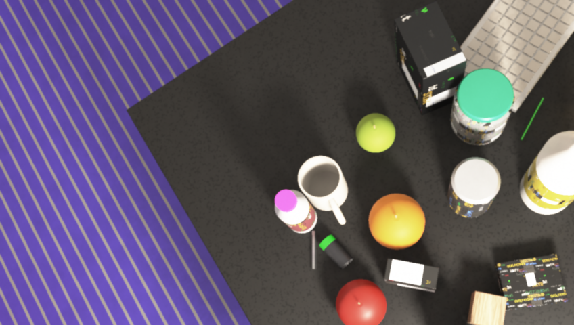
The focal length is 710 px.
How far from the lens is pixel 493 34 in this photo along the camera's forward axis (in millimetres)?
1127

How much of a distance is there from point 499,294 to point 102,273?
1085 millimetres

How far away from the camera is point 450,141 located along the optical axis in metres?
1.115

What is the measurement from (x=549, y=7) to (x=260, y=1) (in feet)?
3.082

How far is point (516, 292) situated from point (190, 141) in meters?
0.567

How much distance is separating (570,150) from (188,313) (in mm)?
1133

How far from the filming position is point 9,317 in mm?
1809

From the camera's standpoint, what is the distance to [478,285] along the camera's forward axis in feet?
3.465

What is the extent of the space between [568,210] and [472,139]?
17.5 centimetres

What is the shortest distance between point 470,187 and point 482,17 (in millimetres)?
323

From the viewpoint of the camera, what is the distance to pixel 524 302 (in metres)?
1.013

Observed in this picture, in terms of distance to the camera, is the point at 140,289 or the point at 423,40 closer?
the point at 423,40

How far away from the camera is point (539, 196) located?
0.983 m

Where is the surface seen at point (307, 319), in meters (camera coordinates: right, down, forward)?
(0.032, 0.241, 1.087)

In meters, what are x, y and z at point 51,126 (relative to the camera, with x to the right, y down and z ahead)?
(-0.640, -0.096, 1.919)

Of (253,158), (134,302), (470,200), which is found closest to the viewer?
(470,200)

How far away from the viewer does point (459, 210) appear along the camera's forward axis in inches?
41.49

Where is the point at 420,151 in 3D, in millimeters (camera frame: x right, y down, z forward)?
(212, -18, 1120)

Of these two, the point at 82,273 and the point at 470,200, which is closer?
the point at 470,200

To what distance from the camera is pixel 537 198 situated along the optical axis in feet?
3.277

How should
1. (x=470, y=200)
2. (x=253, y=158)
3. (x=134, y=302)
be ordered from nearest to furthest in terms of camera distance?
(x=470, y=200)
(x=253, y=158)
(x=134, y=302)

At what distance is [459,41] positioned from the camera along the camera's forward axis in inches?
45.35

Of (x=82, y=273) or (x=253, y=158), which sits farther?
(x=82, y=273)
